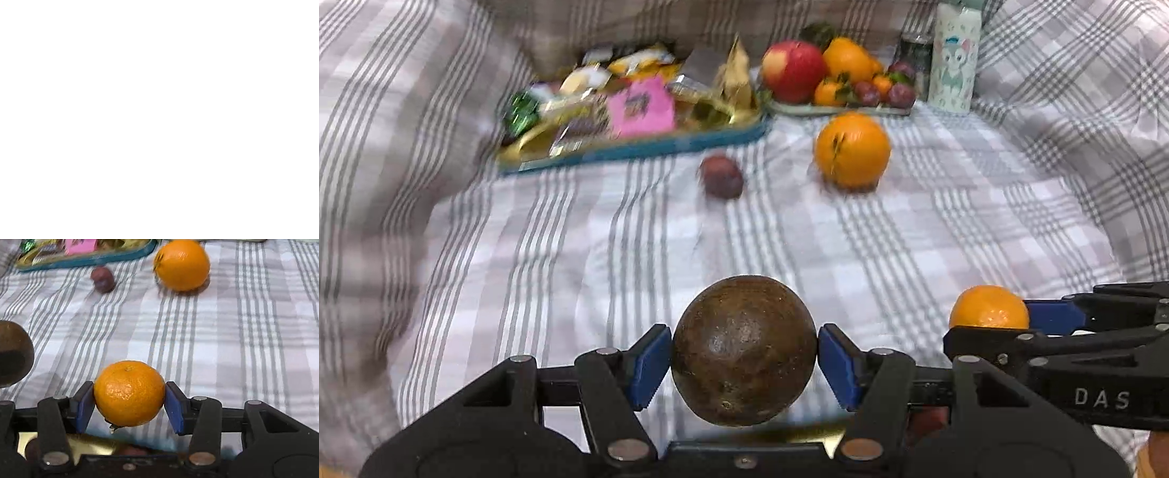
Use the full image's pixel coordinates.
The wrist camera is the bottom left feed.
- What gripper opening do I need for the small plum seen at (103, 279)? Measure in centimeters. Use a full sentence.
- Side to side, the width of the small plum seen at (103, 279) is about 3.2 centimetres.
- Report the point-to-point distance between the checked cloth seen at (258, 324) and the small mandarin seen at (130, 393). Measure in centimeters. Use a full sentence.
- The vector from the checked cloth seen at (258, 324) to the small mandarin seen at (130, 393) has a length of 20.0 centimetres.
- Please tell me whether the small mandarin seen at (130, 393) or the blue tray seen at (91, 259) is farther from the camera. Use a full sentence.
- From the camera's viewpoint, the farther of the small mandarin seen at (130, 393) and the blue tray seen at (91, 259) is the blue tray.
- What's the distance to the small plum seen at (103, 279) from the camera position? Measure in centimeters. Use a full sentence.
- The range from the camera to the small plum seen at (103, 279) is 35.4 centimetres.
